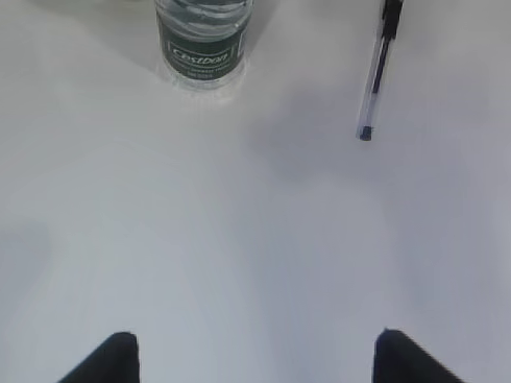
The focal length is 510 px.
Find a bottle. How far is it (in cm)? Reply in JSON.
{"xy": [201, 31], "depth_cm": 29.7}
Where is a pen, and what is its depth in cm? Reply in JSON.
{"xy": [368, 98], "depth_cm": 39.1}
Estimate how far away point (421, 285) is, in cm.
37.6
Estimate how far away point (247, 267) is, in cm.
36.5
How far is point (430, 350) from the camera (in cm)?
37.0
